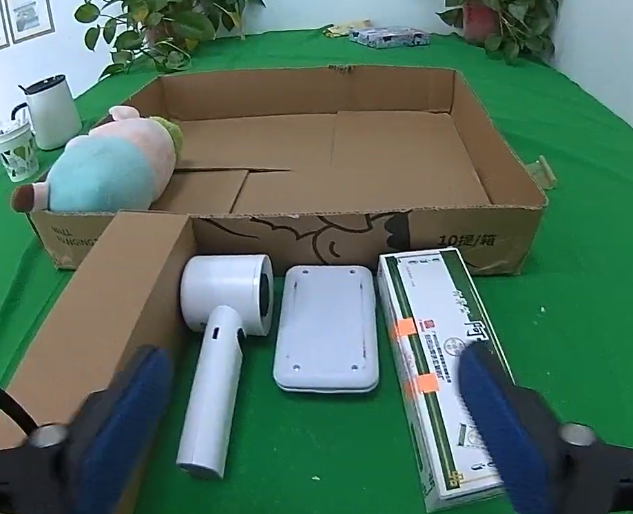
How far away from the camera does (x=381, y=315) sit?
0.345 m

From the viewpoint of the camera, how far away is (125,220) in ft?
1.065

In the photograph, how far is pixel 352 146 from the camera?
1.791ft

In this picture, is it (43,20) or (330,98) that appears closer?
(330,98)

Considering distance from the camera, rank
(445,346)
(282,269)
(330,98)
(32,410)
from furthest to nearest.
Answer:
(330,98) > (282,269) > (445,346) > (32,410)

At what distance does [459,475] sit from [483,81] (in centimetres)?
81.2

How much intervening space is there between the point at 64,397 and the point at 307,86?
539 mm

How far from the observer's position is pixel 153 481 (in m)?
0.239

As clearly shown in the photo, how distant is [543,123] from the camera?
2.072ft

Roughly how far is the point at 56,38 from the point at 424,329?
72.19 inches

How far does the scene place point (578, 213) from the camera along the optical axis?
1.433 ft

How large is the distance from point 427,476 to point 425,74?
55.5cm

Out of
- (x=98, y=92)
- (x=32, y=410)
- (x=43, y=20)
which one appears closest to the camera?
(x=32, y=410)

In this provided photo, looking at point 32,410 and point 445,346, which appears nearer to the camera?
point 32,410

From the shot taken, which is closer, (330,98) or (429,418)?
(429,418)

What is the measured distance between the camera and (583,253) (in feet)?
1.268

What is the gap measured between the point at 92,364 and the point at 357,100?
0.535 meters

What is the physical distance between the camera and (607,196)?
1.527 ft

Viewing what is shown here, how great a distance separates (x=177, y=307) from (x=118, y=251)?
0.061m

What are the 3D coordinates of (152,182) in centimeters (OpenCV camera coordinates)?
(-17.9, -7.9, 43.5)

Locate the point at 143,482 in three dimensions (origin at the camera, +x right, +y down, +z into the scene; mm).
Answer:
(-113, 152, 238)

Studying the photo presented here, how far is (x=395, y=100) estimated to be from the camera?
0.615 metres

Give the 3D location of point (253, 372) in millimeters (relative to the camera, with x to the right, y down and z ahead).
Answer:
(-47, 87, 309)
